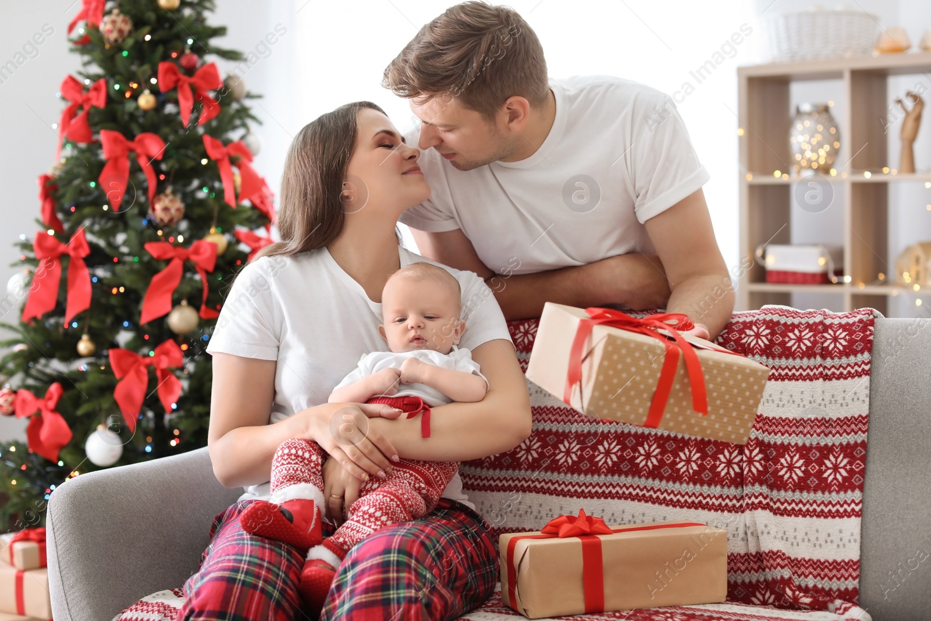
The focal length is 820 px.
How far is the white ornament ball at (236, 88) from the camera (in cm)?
267.6
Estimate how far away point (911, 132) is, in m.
3.438
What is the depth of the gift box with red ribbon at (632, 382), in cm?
125.7
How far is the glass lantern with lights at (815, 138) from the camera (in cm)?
355.9
